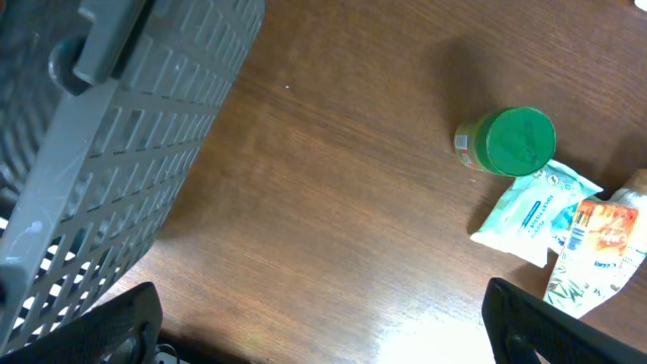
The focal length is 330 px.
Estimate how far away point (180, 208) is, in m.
0.397
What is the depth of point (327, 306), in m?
0.414
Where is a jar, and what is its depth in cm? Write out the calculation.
Pixel: (518, 142)
Edges: (504, 108), (504, 176)
Apparent span = 176 - 108 = 68 px
Actual span ~ 6.2 cm
Distance from the camera = focal length * actual span / apparent span = 330 * 6.2 / 68 = 30.1 cm
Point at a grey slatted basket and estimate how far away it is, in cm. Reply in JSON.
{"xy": [101, 152], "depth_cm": 16.0}
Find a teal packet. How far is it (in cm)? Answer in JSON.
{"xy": [531, 210], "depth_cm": 35.7}
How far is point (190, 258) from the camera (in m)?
0.405
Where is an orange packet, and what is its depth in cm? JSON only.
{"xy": [607, 224], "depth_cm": 34.4}
